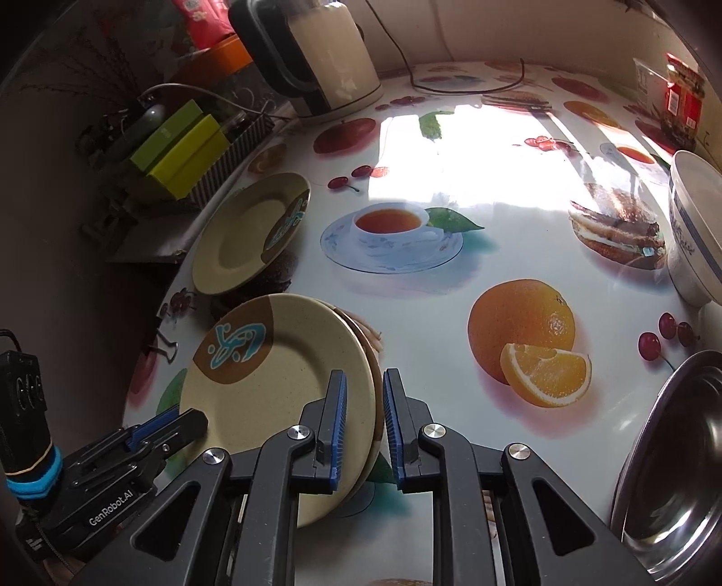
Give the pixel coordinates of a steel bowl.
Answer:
(673, 451)

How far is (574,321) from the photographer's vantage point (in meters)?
0.124

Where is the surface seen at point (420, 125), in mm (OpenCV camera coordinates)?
(66, -201, 256)

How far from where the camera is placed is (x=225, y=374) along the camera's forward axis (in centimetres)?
17.0

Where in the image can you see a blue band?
[695,226]

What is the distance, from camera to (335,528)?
0.120 metres

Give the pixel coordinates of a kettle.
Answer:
(325, 54)

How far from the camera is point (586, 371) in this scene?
11.0 cm

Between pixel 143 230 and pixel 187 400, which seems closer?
pixel 187 400

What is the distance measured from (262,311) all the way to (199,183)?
311 millimetres

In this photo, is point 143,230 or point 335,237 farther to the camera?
point 143,230

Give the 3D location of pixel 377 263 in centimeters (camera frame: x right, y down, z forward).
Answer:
(1.1, -3.0, 19.0)

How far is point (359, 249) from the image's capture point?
0.202 metres

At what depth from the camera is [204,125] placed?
33.6 centimetres

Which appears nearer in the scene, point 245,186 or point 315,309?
point 315,309

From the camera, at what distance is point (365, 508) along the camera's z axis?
122 mm

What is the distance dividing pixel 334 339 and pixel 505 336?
0.093 metres

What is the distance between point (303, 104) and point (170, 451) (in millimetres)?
428

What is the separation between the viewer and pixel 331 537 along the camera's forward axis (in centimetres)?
11.8

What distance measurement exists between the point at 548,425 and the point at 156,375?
0.340 meters
